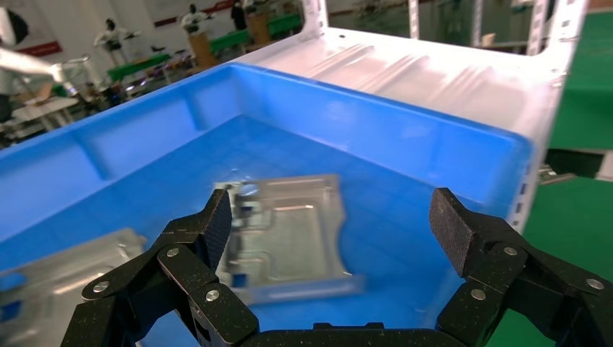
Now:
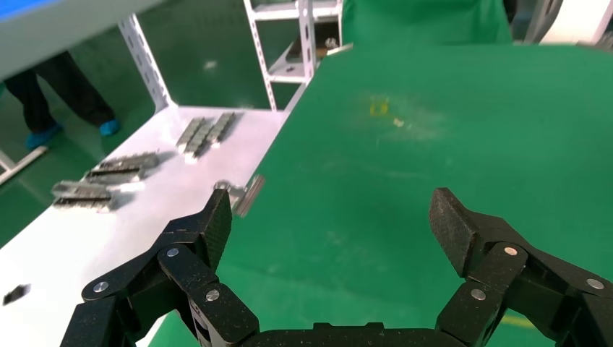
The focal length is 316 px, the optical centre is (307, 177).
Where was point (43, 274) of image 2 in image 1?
out of view
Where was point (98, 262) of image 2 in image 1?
out of view
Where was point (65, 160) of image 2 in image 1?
hidden
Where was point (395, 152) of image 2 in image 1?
out of view
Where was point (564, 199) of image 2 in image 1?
out of view
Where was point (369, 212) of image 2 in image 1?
out of view
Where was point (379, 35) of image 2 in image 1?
[574, 135]
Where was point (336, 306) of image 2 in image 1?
out of view
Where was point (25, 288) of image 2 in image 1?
out of view
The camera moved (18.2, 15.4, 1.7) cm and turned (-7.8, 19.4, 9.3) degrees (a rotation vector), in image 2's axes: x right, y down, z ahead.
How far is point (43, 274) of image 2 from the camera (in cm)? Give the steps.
In image 1: out of view, so can't triangulate
Depth ≈ 51.9 cm
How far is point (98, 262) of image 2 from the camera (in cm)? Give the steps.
In image 1: out of view, so can't triangulate
Depth ≈ 52.2 cm
